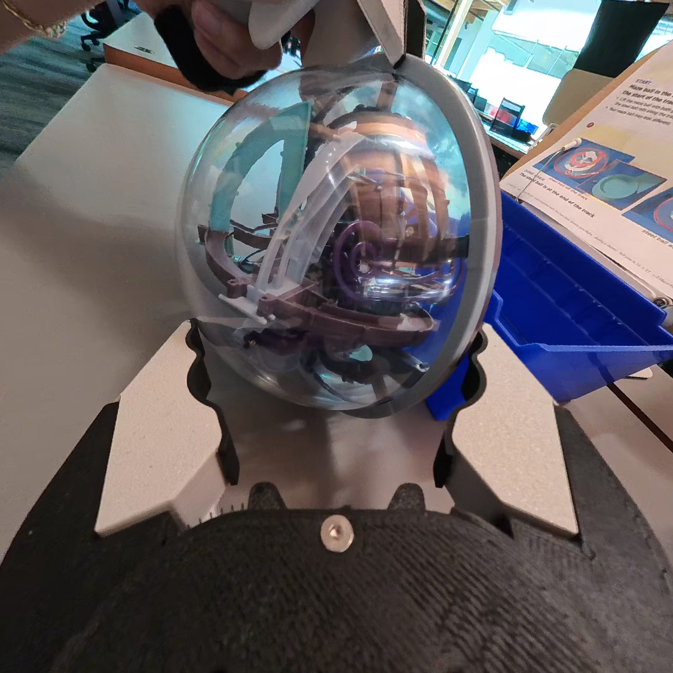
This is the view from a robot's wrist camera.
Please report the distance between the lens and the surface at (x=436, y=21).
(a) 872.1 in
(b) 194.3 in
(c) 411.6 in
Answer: (b) 194.3 in
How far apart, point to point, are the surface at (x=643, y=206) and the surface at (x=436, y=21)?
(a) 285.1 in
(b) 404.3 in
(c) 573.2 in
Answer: (a) 285.1 in
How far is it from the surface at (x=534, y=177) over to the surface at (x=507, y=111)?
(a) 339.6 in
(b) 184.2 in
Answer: (b) 184.2 in
